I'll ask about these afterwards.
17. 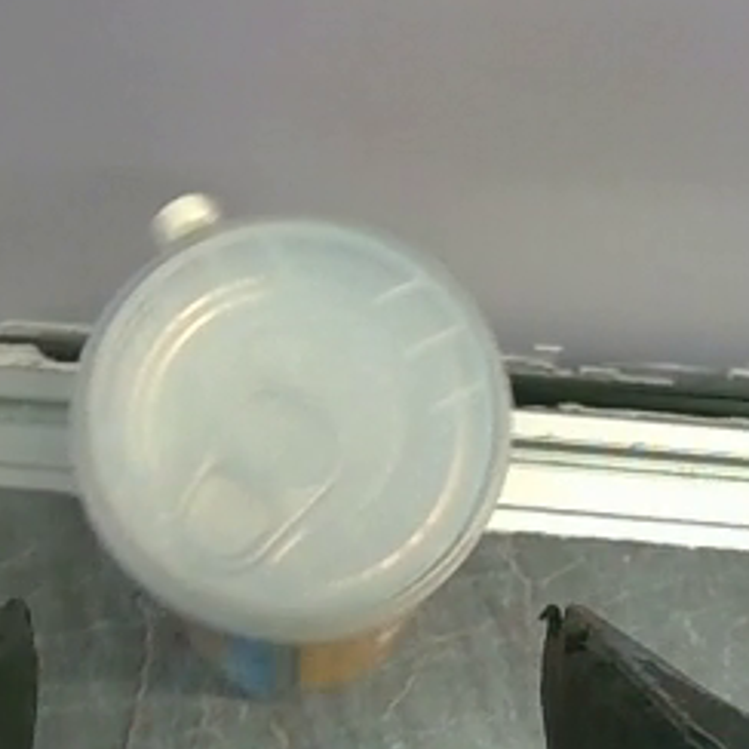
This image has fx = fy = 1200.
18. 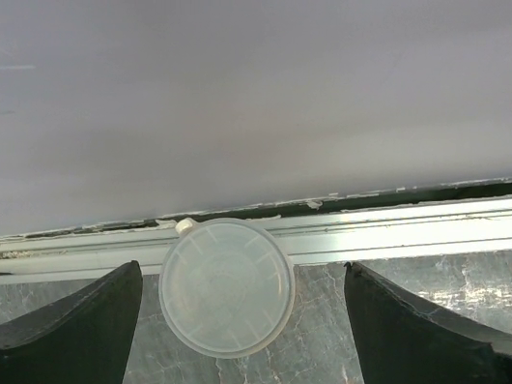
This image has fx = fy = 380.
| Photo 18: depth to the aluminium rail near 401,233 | 13.7 inches |
